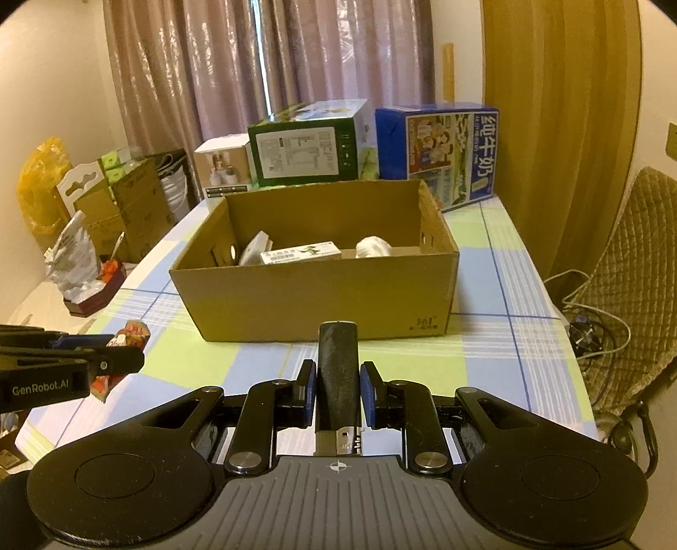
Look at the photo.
Depth to the point at (532, 142), please.
(A) 24.5 in
(B) 12.2 in
(C) 6.1 in
(D) 49.2 in
-> A
Need to know the nearer one: the point at (313, 321) or the point at (458, 141).
(A) the point at (313, 321)
(B) the point at (458, 141)
-> A
Does the point at (81, 277) sit beyond the 70 in mark from the camera?
(A) No
(B) Yes
-> A
